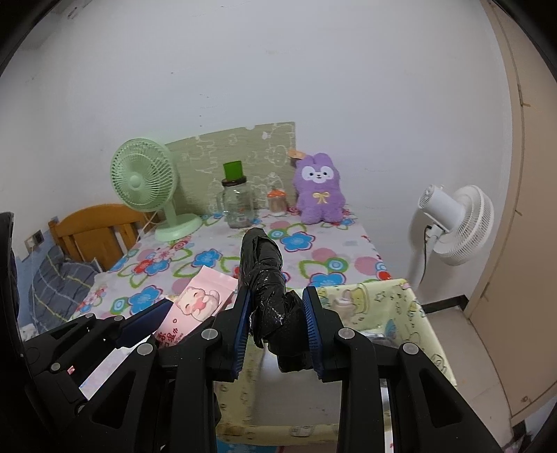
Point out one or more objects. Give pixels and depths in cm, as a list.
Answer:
- crumpled black plastic bag (268, 289): 10.3 cm
- yellow fabric bin (414, 324): 17.4 cm
- baby bottle (343, 299): 22.6 cm

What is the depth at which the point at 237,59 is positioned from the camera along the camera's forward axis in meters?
0.484

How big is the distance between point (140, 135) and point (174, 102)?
0.595 ft

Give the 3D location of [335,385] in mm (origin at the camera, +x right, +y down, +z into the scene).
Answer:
(68, 171, 201)

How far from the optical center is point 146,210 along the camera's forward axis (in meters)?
0.534

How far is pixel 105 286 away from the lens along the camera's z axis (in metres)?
0.412

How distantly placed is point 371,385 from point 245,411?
0.167 m

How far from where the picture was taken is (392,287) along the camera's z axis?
0.218 metres

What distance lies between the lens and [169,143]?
624 millimetres

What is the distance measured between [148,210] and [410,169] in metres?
0.860

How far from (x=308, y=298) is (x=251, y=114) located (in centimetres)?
63.7

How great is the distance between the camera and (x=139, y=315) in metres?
0.118

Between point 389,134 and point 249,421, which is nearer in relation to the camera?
point 249,421

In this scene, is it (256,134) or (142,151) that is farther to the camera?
(256,134)

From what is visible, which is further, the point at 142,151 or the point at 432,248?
the point at 432,248

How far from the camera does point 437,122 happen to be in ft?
1.706

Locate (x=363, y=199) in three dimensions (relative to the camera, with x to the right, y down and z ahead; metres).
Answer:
(0.301, -0.138, 0.691)

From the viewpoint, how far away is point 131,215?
72.1cm
